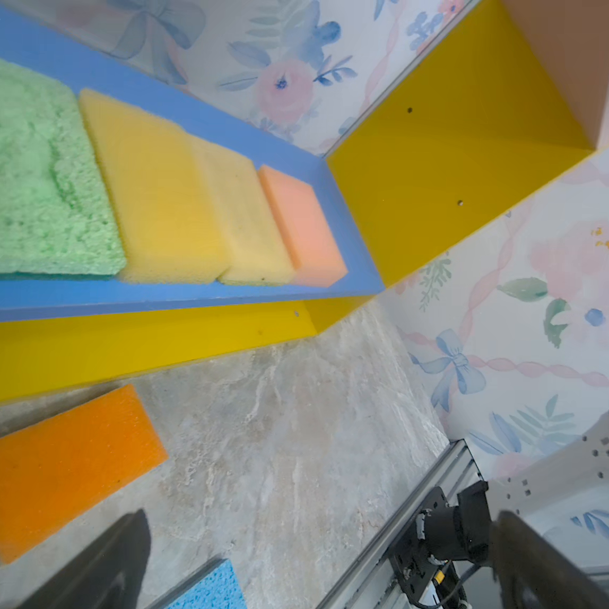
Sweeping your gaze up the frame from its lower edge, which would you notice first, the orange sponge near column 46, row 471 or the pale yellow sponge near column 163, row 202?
the orange sponge

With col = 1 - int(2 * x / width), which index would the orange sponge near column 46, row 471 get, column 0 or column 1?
column 1

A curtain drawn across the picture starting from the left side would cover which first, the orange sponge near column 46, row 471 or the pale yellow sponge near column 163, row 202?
the orange sponge

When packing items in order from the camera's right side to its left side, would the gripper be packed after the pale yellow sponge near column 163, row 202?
no

